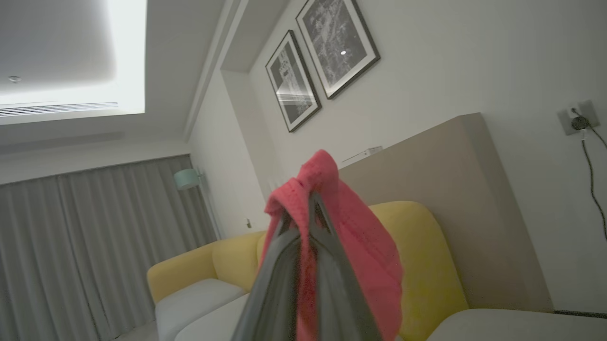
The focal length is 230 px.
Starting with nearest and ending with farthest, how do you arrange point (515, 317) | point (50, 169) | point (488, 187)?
point (515, 317)
point (488, 187)
point (50, 169)

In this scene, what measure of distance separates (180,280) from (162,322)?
809 millimetres

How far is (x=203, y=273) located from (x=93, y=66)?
2.092 metres

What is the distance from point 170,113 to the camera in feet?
9.125

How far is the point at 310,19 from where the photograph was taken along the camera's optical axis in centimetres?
132.7

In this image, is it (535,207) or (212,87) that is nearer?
(535,207)

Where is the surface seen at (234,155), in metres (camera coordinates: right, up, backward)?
(-0.656, 0.242, -2.180)

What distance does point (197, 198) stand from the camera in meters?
3.460

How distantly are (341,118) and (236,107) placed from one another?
101.7cm

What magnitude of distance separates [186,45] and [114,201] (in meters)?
2.238

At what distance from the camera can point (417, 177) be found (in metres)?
0.923

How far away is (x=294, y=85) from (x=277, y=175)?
769 mm

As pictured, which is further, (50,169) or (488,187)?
(50,169)

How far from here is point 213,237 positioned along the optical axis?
134.82 inches

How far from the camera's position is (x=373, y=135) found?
4.145ft

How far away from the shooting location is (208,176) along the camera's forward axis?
116.87 inches

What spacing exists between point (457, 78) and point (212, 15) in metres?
1.734

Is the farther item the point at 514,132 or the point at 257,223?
the point at 257,223

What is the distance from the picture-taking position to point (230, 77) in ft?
6.620

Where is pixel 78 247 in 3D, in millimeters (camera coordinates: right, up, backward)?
(-2621, -770, -2571)

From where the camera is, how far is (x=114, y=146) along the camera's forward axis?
2954 millimetres

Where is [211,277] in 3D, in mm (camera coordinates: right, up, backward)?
(-996, -1042, -2487)

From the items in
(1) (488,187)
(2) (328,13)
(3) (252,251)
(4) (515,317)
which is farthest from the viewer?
(3) (252,251)
